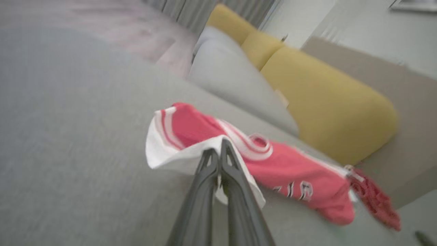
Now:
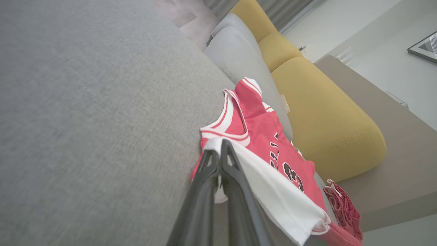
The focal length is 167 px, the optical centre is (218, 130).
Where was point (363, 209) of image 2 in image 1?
[393, 184]
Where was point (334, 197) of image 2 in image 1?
[357, 184]
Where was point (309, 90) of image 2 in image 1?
[302, 77]
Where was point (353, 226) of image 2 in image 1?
[386, 208]
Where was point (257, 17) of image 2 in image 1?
[233, 22]
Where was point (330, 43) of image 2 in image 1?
[311, 25]
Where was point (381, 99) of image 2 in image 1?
[378, 65]
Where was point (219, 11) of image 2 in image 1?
[196, 27]
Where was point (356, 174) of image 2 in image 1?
[375, 149]
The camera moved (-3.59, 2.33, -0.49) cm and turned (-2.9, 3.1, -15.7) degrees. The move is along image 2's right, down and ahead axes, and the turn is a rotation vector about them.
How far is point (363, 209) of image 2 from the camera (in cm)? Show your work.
Match in image 1: (393, 184)
Lens distortion: too large to triangulate
Estimated depth ≈ 76.9 cm
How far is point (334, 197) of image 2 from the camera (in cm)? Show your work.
Match in image 1: (357, 184)
Lens distortion: too large to triangulate
Estimated depth ≈ 51.3 cm
